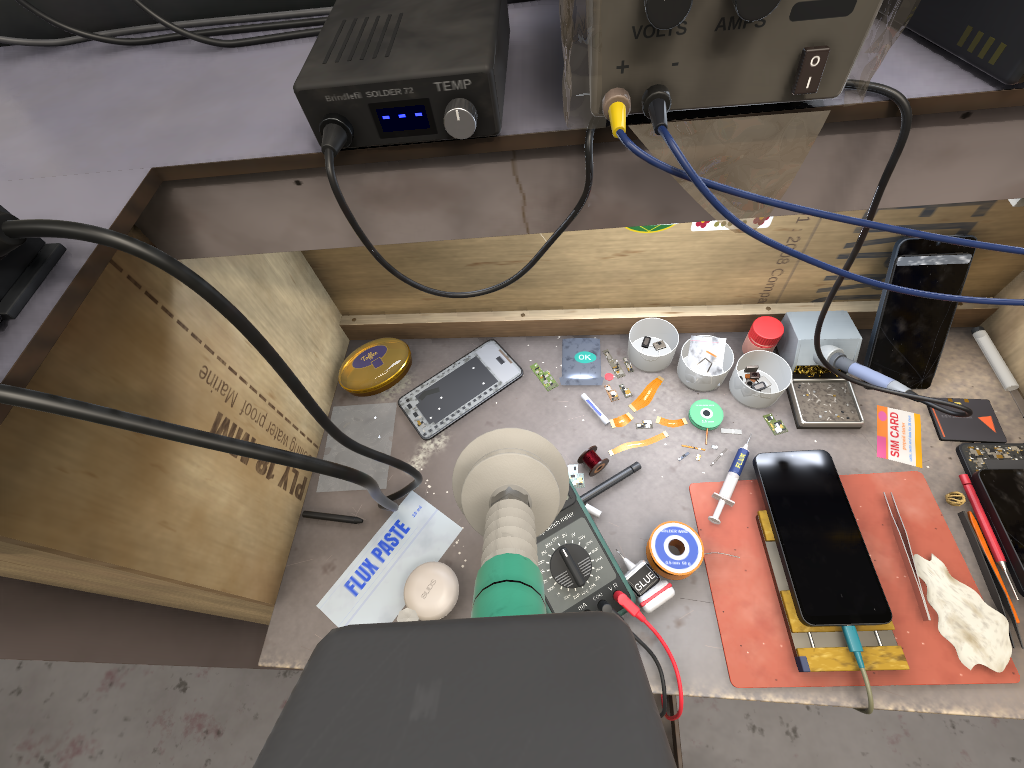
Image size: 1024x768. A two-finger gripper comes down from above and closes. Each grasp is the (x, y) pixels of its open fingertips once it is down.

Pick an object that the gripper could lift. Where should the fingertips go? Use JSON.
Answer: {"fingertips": [[642, 528], [704, 578]]}

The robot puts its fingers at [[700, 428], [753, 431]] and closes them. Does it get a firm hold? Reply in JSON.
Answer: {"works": false, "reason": "slips"}

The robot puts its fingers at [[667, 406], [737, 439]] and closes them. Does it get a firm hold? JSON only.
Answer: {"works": true}

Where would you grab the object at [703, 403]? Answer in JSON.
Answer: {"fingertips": [[680, 403], [731, 426]]}

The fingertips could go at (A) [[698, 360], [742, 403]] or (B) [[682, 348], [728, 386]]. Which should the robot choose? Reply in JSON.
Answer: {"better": "B", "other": "finger_hits_object"}

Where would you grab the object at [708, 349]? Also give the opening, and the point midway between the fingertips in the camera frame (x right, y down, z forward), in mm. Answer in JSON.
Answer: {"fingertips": [[675, 360], [731, 378]], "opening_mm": 68, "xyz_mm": [231, -18, 588]}

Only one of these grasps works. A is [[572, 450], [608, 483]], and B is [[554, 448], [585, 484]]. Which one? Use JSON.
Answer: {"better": "A", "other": "slips"}

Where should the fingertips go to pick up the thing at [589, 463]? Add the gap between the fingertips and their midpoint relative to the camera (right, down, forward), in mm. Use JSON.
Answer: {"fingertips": [[576, 476], [608, 452]], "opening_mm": 46, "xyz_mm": [90, 90, 545]}

